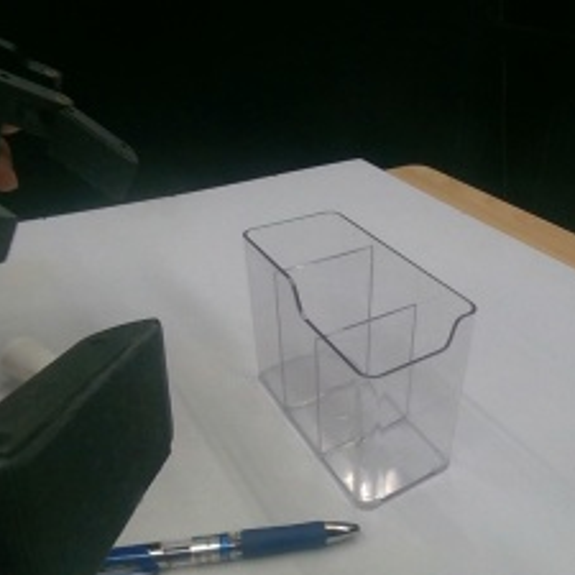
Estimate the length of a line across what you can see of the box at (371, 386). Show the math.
True size ~ 14.9 cm
Opposite edges: (353, 224), (384, 499)
Size in the image = sqrt((384 - 353)**2 + (499 - 224)**2) = 277 px
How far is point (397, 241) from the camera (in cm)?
53.5
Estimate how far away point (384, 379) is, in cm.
23.0
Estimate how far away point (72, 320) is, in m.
0.409
